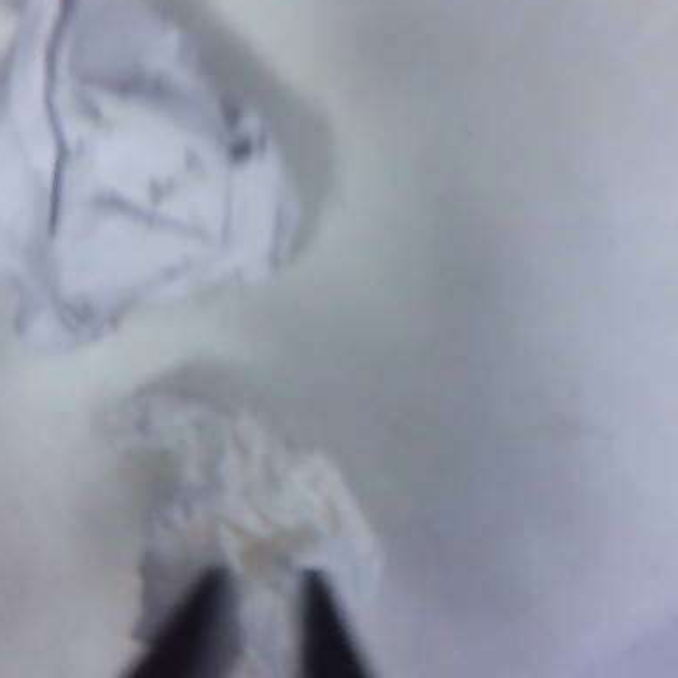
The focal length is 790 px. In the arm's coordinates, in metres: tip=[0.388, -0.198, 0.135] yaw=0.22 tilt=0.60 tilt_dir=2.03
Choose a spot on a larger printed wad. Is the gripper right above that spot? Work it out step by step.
Larger printed wad: pixel (111, 198)
Spot straight below the gripper: (321, 508)
Error right in the picture ~ -0.026 m
Error up in the picture ~ 0.047 m
Picture right, in the arm's axes = (cos(yaw), sin(yaw)) = (cos(0.22), sin(0.22)) = (0.976, 0.218)
Picture up, in the arm's axes = (-sin(yaw), cos(yaw)) = (-0.218, 0.976)
Move = error right * picture right + error up * picture up = -0.026 * (0.976, 0.218) + 0.047 * (-0.218, 0.976) = (-0.036, 0.040) m
Goal = tip + move = (0.388, -0.198) + (-0.036, 0.040) = (0.352, -0.158) m
Distance to move = sqrt((-0.036)**2 + 0.040**2) = 0.054 m
Lined up (within 0.02 m)? 0.054 >= 0.02, so no
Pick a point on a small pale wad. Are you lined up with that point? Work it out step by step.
Small pale wad: pixel (268, 510)
Spot straight below the gripper: (321, 508)
Error right in the picture ~ -0.008 m
Error up in the picture ~ 0.000 m
Picture right, in the arm's axes = (cos(yaw), sin(yaw)) = (cos(0.22), sin(0.22)) = (0.976, 0.218)
Picture up, in the arm's axes = (-sin(yaw), cos(yaw)) = (-0.218, 0.976)
Move = error right * picture right + error up * picture up = -0.008 * (0.976, 0.218) + 0.000 * (-0.218, 0.976) = (-0.008, -0.002) m
Goal = tip + move = (0.388, -0.198) + (-0.008, -0.002) = (0.380, -0.200) m
Distance to move = sqrt((-0.008)**2 + (-0.002)**2) = 0.008 m
Lined up (within 0.02 m)? 0.008 < 0.02, so yes
